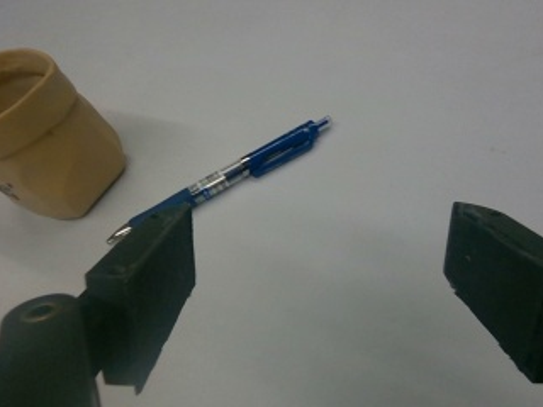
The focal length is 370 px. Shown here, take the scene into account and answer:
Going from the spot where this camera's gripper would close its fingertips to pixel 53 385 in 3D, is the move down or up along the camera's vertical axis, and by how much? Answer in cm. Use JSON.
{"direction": "down", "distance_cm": 1.8}

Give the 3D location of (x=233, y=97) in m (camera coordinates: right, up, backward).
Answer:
(-0.028, 0.078, -0.272)

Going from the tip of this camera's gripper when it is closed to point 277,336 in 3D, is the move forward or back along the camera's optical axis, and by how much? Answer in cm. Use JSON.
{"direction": "forward", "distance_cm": 5.2}

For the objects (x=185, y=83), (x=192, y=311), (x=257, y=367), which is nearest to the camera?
(x=257, y=367)

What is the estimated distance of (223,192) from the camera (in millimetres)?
220

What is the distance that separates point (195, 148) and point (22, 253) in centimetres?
12.2

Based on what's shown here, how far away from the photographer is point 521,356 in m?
0.070

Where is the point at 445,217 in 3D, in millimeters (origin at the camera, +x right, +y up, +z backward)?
(86, -7, -179)

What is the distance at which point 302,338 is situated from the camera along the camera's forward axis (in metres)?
0.161

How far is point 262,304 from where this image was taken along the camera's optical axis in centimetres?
17.5

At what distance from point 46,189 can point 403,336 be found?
0.198 meters

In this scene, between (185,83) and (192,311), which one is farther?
(185,83)

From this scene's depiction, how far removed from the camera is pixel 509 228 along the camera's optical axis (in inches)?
3.10

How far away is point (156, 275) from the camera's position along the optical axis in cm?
7.8

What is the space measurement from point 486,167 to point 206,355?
0.169m

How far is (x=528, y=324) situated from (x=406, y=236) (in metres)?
0.111

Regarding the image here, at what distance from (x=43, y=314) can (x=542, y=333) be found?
8.8 centimetres

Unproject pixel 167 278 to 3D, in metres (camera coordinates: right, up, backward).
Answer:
(-0.023, -0.017, -0.084)

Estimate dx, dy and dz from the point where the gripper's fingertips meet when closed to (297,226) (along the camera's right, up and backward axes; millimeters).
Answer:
(0, -6, -83)

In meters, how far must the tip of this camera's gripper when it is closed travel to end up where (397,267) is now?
0.077

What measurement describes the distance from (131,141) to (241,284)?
14.7 cm

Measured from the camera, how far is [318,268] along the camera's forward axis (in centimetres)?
17.9

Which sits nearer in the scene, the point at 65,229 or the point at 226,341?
the point at 226,341

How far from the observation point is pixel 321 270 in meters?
0.178

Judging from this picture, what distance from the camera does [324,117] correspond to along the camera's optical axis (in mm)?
227

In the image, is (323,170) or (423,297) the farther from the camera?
(323,170)

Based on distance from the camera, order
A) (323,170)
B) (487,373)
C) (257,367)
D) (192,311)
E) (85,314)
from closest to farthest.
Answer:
(85,314) → (487,373) → (257,367) → (192,311) → (323,170)
